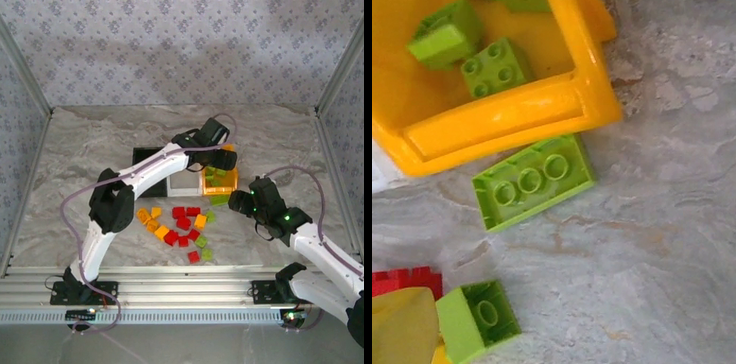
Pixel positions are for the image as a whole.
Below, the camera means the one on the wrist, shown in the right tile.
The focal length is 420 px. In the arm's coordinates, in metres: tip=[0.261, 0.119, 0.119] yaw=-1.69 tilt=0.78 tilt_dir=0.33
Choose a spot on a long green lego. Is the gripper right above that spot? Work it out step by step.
Long green lego: at (533, 181)
Going straight down, the gripper lands at: (686, 276)
Gap right in the image ≈ -0.073 m
Gap up in the image ≈ 0.048 m
Image right, in the arm's axes = (cos(yaw), sin(yaw)) = (cos(-1.69), sin(-1.69)) = (-0.119, -0.993)
Image up, in the arm's axes = (-sin(yaw), cos(yaw)) = (0.993, -0.119)
Move = gap right × image right + gap up × image up = -0.073 × (-0.119, -0.993) + 0.048 × (0.993, -0.119) = (0.056, 0.067) m
New position = tip + move = (0.261, 0.119) + (0.056, 0.067) = (0.317, 0.186) m
Length of the move = √(0.056² + 0.067²) = 0.087 m
Lined up (within 0.02 m)? 0.087 ≥ 0.02, so no
